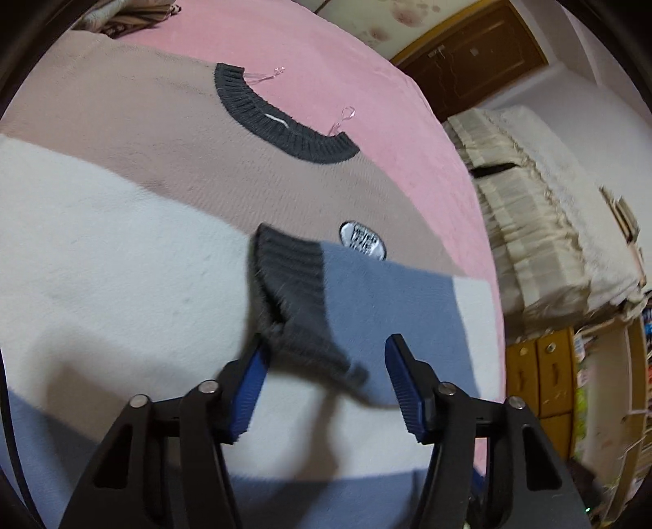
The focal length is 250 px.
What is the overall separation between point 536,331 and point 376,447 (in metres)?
1.154

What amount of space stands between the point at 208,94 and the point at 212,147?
0.066 metres

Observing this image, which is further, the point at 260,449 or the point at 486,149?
the point at 486,149

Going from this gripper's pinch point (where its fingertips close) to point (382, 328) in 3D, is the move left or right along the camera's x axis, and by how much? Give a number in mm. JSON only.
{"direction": "right", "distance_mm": 40}

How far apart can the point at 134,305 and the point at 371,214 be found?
0.195 meters

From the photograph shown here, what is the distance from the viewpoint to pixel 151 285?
9.4 cm

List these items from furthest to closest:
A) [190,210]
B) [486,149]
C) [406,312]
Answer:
[486,149] → [406,312] → [190,210]

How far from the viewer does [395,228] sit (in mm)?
233

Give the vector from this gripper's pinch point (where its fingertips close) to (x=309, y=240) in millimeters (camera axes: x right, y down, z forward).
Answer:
(-10, -57, 24)

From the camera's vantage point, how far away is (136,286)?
88 millimetres

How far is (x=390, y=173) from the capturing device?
0.282 m

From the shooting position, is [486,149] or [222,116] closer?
[222,116]

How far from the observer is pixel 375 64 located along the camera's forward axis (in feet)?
2.144

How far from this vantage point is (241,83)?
17.7 centimetres

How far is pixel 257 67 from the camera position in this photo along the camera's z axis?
21.2 centimetres

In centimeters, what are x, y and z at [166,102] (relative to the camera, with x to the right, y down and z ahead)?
(-11.6, -12.7, 12.2)

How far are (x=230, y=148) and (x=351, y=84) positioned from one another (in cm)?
35.4

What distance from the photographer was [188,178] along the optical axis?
0.403 feet

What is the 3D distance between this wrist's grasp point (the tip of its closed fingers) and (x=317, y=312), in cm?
1.7

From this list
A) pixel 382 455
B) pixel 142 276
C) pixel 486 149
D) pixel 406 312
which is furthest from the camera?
pixel 486 149

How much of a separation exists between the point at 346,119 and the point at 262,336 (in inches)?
11.18

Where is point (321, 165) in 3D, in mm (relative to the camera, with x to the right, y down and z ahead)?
(-3, -97, 203)

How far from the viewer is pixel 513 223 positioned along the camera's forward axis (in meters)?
0.882

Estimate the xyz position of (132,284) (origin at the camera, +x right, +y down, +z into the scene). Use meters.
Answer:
(-0.086, 0.004, 0.087)

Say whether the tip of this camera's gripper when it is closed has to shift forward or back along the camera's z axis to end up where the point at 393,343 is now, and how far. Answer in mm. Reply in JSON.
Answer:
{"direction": "back", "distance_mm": 27}

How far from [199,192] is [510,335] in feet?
4.149

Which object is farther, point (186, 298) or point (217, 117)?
point (217, 117)
